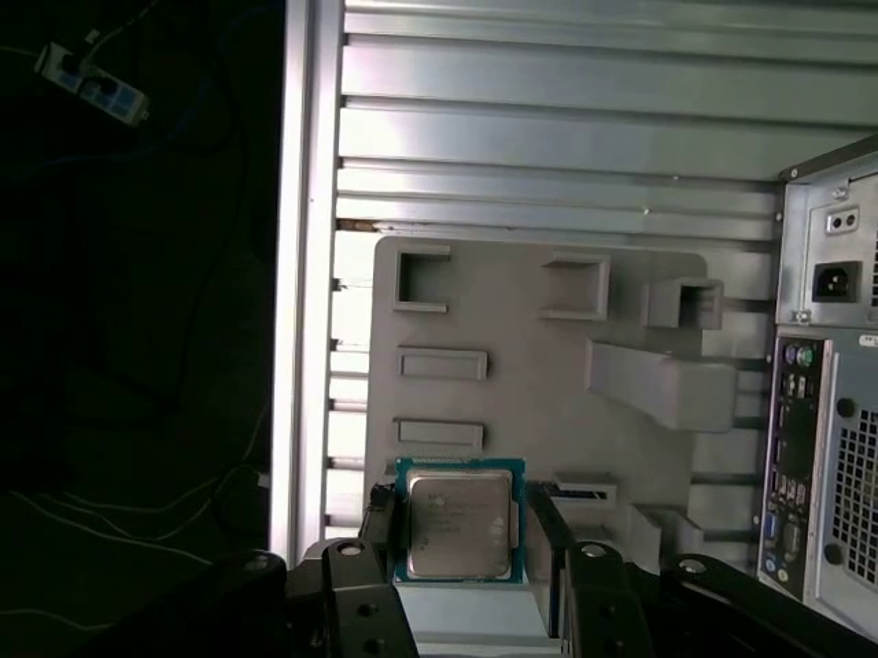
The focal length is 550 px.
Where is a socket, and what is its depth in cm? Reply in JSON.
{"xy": [126, 103], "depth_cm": 114.4}
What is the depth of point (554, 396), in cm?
35.7
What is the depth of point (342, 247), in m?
0.36
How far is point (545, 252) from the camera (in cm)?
35.2
